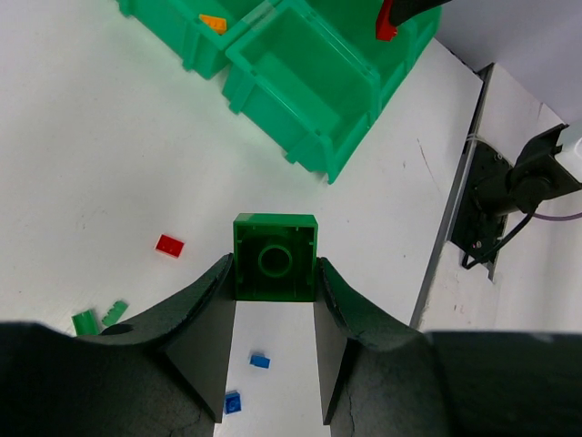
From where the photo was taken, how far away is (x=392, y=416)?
45mm

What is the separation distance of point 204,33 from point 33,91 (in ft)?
0.58

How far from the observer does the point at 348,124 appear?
0.47 meters

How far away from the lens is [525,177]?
451 millimetres

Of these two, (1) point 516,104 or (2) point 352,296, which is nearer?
(2) point 352,296

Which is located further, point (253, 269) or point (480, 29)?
point (480, 29)

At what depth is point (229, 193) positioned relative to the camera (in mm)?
403

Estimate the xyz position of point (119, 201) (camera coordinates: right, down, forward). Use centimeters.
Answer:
(-17.0, -1.9, 35.4)

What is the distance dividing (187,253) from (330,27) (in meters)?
0.31

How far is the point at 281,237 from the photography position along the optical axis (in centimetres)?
13.6

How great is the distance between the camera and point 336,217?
453mm

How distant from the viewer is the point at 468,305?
50.4 cm

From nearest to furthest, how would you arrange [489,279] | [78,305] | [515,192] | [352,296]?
[352,296] < [78,305] < [515,192] < [489,279]

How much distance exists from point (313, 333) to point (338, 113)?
0.29 metres

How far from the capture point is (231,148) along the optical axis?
0.42 meters

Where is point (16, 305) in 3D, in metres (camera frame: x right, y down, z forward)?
(-0.235, 0.073, 0.303)

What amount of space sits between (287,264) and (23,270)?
0.29 meters
